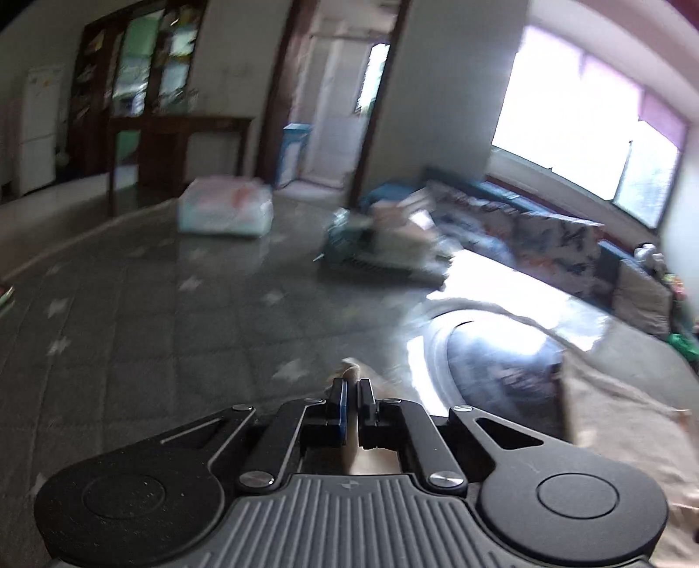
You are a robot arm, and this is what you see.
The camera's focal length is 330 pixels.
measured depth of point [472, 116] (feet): 5.7
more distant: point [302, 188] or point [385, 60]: point [302, 188]
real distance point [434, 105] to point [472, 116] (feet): 0.8
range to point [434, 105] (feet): 5.8
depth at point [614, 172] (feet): 6.9
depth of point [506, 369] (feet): 1.0
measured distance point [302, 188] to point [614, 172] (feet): 10.7
